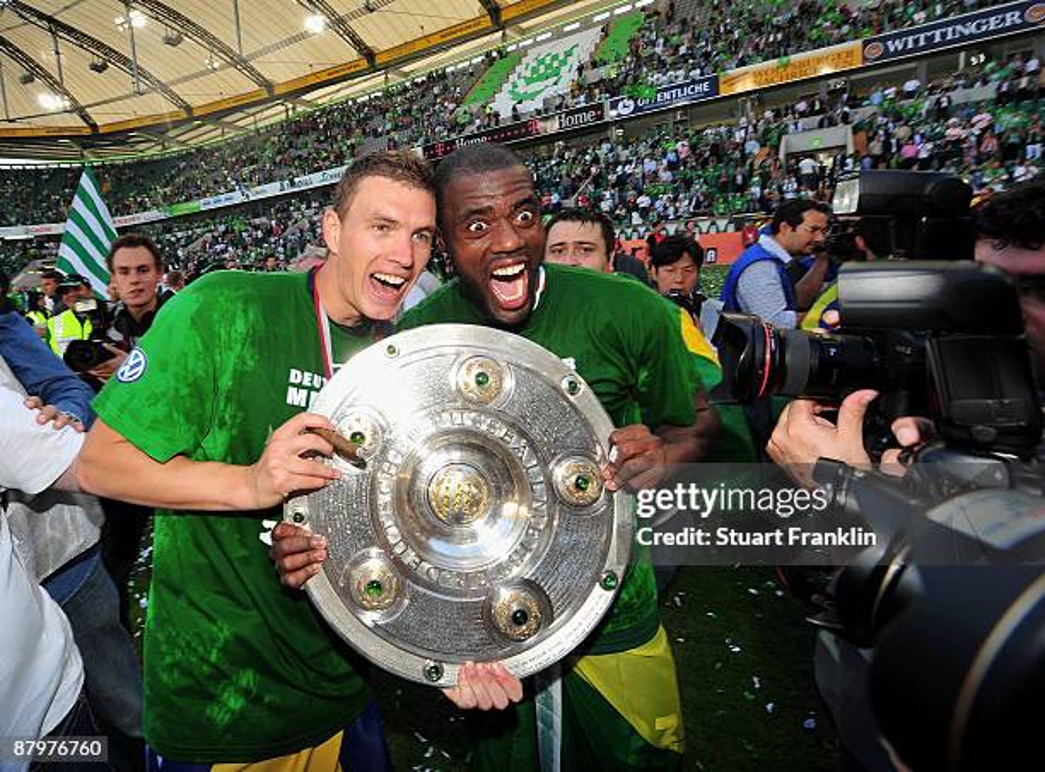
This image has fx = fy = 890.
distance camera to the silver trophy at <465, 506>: 135 cm
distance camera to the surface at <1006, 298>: 119 cm
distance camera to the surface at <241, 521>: 157 cm
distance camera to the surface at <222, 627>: 156 cm
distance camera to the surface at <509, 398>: 135 cm
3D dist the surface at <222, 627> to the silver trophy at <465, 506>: 54 cm
